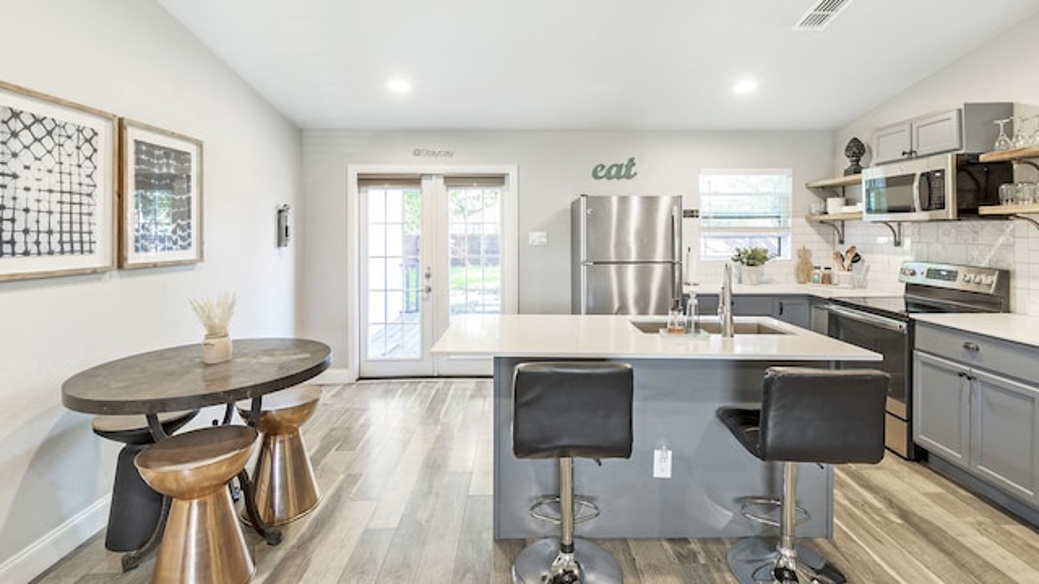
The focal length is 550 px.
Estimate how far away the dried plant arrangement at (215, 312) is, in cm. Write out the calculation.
Opposite edges: (189, 302), (236, 302)
Actual size ≈ 20.1 cm
Size in the image = 236 - 189 = 47 px
Distance from the camera = focal length * actual size / size in the image = 550 * 20.1 / 47 = 235.2 cm
